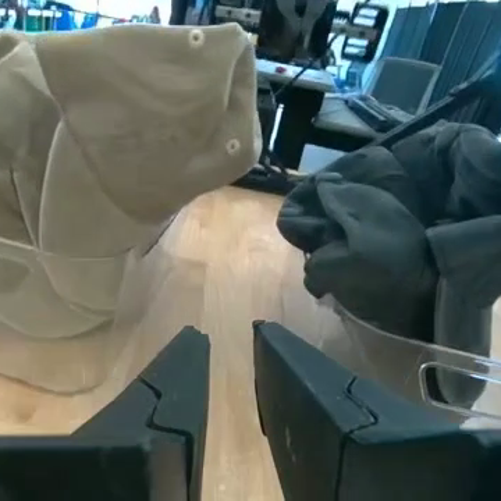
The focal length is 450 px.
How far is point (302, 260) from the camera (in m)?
0.528
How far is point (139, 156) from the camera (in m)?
0.247
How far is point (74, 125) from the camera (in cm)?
24.3
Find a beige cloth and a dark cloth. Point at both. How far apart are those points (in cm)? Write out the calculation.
Beige cloth: at (64, 132), depth ≈ 25.2 cm
Dark cloth: at (464, 241), depth ≈ 22.3 cm
Gap in the image plane ≈ 21.6 cm
Depth gap = 25.2 − 22.3 = 2.9 cm
Distance = √(gap in the image plane² + depth gap²) = √(21.6² + 2.9²) = 21.8 cm
